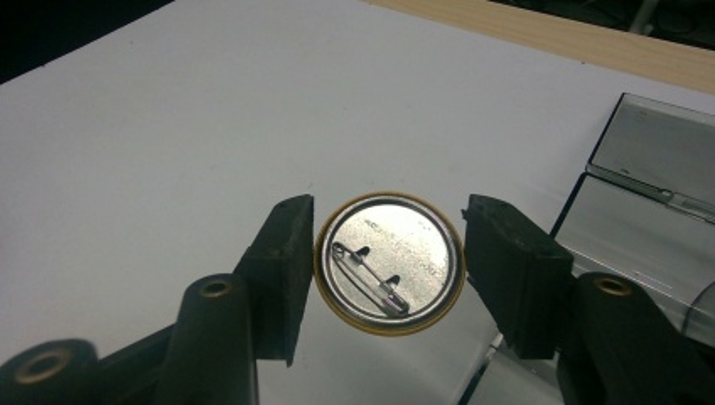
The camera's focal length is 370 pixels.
### Between the spot at column 550, row 51 and the spot at column 343, row 275, which is nearer the lens?
The spot at column 343, row 275 is nearer.

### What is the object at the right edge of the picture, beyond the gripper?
a clear plastic object with flat panels

### How far are the round gold-rimmed metal pin badge at column 388, row 262 and the spot at column 550, row 51 from each other? (in centimetres)
Close to 27.8 centimeters.

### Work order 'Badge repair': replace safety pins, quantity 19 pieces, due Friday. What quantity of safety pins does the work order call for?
The work order calls for 19 pieces.

### Tell me how far into the scene the spot at column 449, row 355 sits, measured from the camera. (in centimetres)
Somewhere near 15.5 centimeters.

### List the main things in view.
black gripper fingers, round pin badge, clear plastic object, white surface, wooden edge

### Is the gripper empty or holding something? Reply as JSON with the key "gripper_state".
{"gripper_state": "holding something"}

### Relative to the camera, is the spot at column 336, row 142 farther off than the round gold-rimmed metal pin badge at column 388, row 262?
yes

